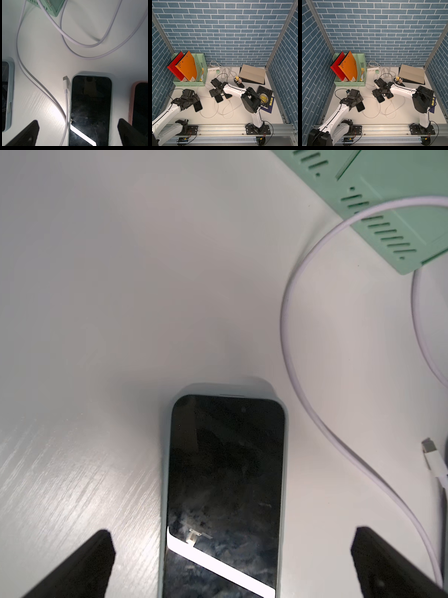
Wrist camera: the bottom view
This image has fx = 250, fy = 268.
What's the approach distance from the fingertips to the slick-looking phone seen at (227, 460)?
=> 2.1 inches
